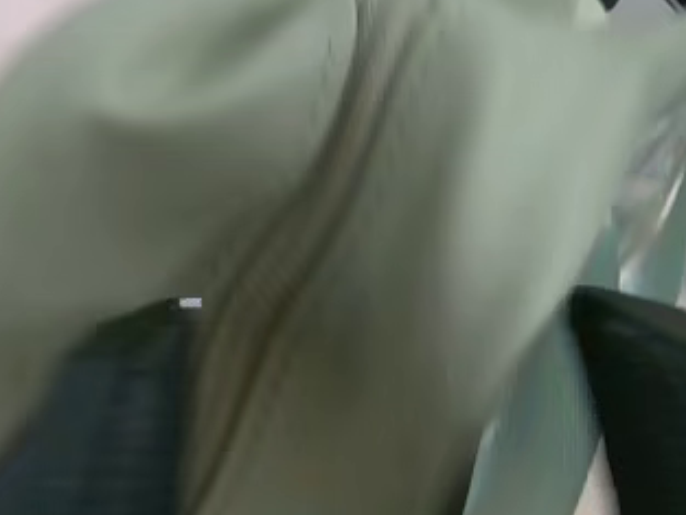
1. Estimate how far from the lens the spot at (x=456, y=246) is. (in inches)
The estimated depth of the spot at (x=456, y=246) from the camera is 3.8 inches.
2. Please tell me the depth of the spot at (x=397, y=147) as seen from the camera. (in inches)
The spot at (x=397, y=147) is at a depth of 4.0 inches.
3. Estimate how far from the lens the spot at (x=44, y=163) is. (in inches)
The spot at (x=44, y=163) appears at a camera distance of 4.1 inches.
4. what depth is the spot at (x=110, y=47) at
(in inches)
The distance between the lens and the spot at (x=110, y=47) is 4.1 inches.
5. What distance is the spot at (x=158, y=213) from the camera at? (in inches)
The z-distance from the camera to the spot at (x=158, y=213) is 4.1 inches.
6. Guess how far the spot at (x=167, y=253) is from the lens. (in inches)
In this image, the depth of the spot at (x=167, y=253) is roughly 4.2 inches.
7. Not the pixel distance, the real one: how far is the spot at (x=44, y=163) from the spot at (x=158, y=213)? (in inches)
The spot at (x=44, y=163) and the spot at (x=158, y=213) are 0.6 inches apart.
